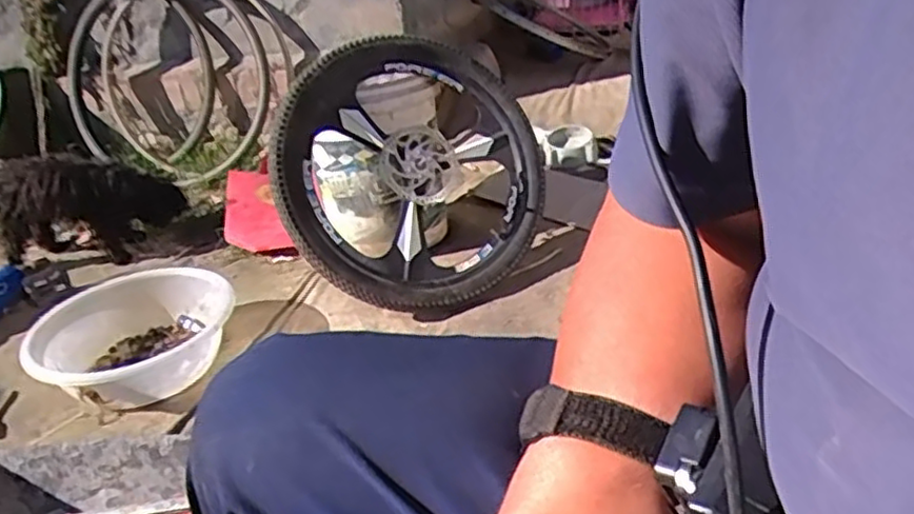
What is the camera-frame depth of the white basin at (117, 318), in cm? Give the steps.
Opposite edges: (18, 361), (235, 296)
Physical span parallel to the image plane ≈ 39.9 cm
Span in the image = √((235 - 18)² + (361 - 296)²) = 227 px
Focal length ≈ 720 px
Depth = focal length × physical span / span in the image = 720 × 39.9 / 227 = 126.6 cm
